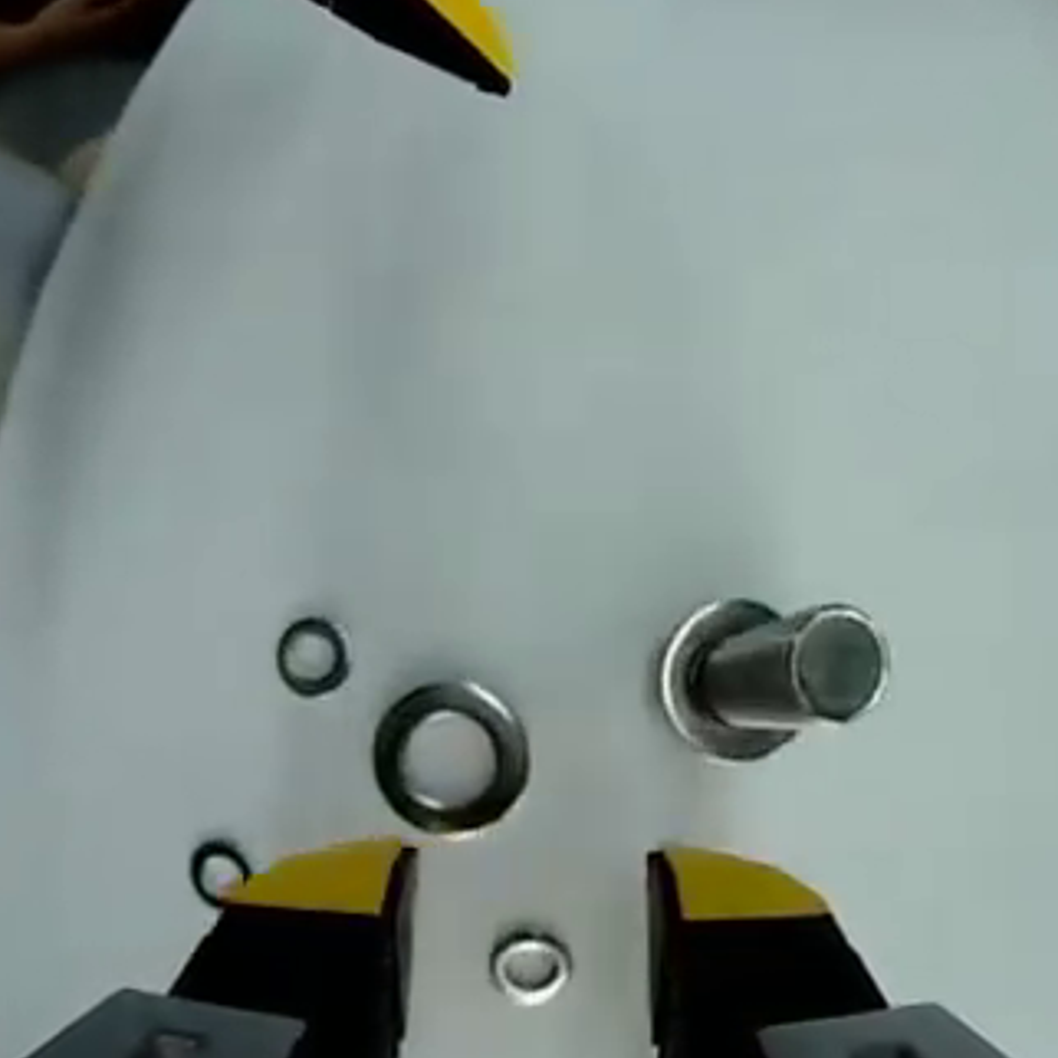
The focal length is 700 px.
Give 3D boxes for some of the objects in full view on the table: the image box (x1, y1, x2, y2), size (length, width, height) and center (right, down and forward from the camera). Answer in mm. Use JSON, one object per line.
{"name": "metal cylindrical pin", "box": [690, 605, 887, 733], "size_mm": [19, 18, 66], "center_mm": [45, 28, 126]}

